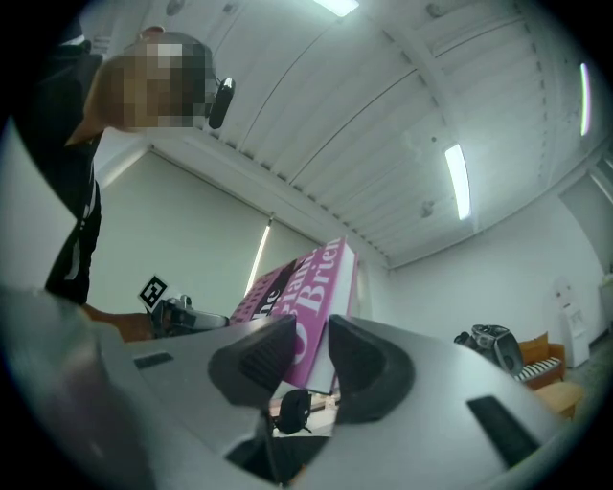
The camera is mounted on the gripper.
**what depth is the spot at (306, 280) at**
0.145 meters

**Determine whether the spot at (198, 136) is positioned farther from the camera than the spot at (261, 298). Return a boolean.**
True

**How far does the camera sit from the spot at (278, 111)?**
0.392 meters

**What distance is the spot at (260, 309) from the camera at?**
0.166 meters

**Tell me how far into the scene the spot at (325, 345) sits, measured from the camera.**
0.096 meters

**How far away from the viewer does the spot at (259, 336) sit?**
0.070 meters

